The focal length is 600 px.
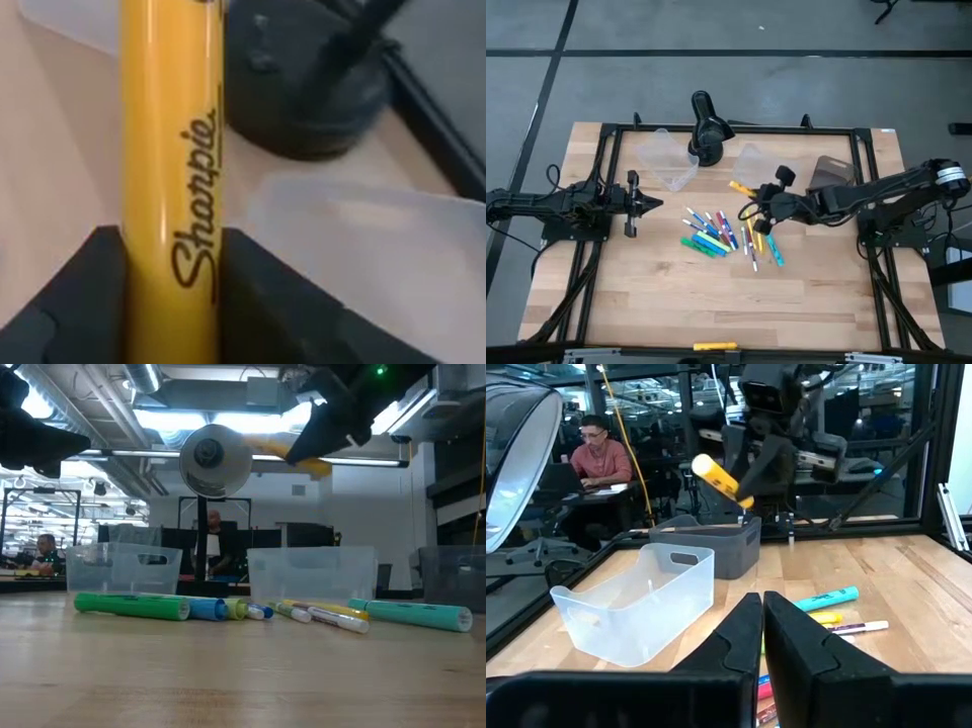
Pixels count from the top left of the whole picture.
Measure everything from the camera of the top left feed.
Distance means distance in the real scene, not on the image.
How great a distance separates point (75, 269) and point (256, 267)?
0.026 metres

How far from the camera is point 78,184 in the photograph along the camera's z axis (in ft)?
1.062

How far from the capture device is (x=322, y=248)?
37.8 cm

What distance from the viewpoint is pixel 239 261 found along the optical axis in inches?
3.62

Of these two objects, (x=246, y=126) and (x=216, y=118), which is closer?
(x=216, y=118)

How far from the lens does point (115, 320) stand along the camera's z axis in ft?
0.247

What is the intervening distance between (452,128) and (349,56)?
95 mm

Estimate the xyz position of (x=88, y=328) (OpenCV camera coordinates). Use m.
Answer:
(-0.018, 0.017, 0.067)

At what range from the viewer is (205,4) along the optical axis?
100mm

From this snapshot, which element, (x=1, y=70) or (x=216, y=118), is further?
(x=1, y=70)

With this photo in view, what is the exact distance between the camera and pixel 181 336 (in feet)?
0.310

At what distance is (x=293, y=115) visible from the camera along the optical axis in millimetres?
386

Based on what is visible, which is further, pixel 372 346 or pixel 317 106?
pixel 317 106

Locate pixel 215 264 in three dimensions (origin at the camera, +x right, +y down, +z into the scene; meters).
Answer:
(-0.005, 0.013, 0.096)

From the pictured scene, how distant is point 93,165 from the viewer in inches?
13.14

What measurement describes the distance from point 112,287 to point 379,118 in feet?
1.306

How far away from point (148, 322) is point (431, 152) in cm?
39.6

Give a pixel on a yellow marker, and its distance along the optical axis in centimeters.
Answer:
(171,113), 9.6 centimeters
